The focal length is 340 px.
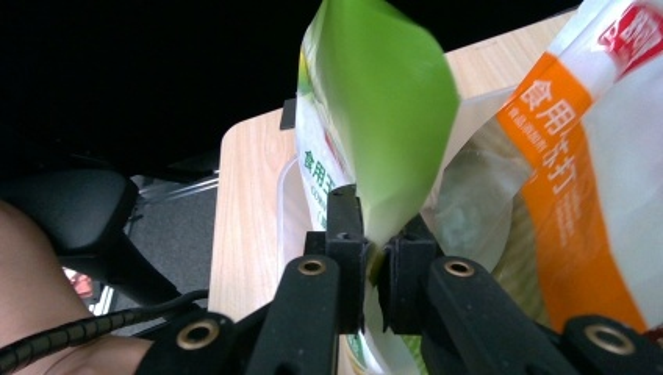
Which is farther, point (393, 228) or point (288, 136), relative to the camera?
point (288, 136)

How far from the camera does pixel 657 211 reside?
0.088 meters

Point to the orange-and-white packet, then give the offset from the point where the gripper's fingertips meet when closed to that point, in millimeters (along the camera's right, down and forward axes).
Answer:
(584, 194), offset (77, -6, 2)

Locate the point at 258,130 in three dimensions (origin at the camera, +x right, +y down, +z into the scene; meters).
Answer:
(-0.079, -0.064, 0.376)

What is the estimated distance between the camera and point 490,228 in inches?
6.58

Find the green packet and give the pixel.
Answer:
(383,117)

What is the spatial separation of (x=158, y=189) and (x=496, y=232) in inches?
53.25

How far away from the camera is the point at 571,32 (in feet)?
0.515

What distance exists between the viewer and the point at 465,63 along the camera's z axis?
34.1 cm

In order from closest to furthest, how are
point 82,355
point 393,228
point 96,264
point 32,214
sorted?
point 393,228 → point 82,355 → point 32,214 → point 96,264

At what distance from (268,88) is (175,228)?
2.072 ft

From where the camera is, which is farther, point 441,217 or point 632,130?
point 441,217

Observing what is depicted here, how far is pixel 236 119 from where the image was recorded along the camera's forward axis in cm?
98.4

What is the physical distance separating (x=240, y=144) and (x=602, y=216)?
0.331 m

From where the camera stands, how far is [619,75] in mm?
124

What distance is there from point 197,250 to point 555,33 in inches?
42.83

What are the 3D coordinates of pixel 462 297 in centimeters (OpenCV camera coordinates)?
(2.4, 2.0, 6.1)

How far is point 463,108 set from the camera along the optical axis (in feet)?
0.654

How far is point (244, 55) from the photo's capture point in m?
0.821
